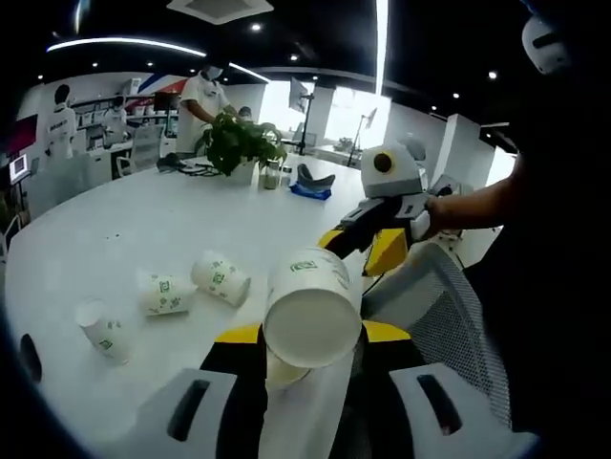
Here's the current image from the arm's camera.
The straight-line distance between the held cup located at (312, 311) and the spot at pixel (361, 207) is 0.18 metres.
Between the spot at pixel (361, 207) and the held cup located at (312, 311), the one more in the foreground is the held cup located at (312, 311).
By my estimate, the spot at pixel (469, 182) is 3.59 metres from the camera.
Of the spot at pixel (464, 120) and the spot at pixel (232, 306), the one nearer the lens is the spot at pixel (232, 306).
The range from the camera to the spot at pixel (341, 59) is 3.39 metres.
From the viewpoint of this photo, the spot at pixel (445, 161) is 3.77 metres away.
Relative to the camera, the spot at pixel (469, 238) sits at a depth of 2.30 metres.
The distance separating the spot at pixel (341, 59) and the spot at pixel (232, 306) is roughly 5.11 metres.
